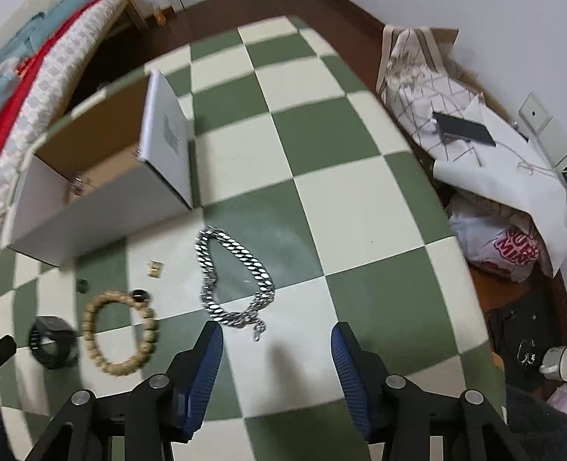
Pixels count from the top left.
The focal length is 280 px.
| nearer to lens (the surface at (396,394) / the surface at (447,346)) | The surface at (396,394) |
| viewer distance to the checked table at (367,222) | 7 inches |
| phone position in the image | (463,128) |
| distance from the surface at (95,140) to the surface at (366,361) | 12 inches |
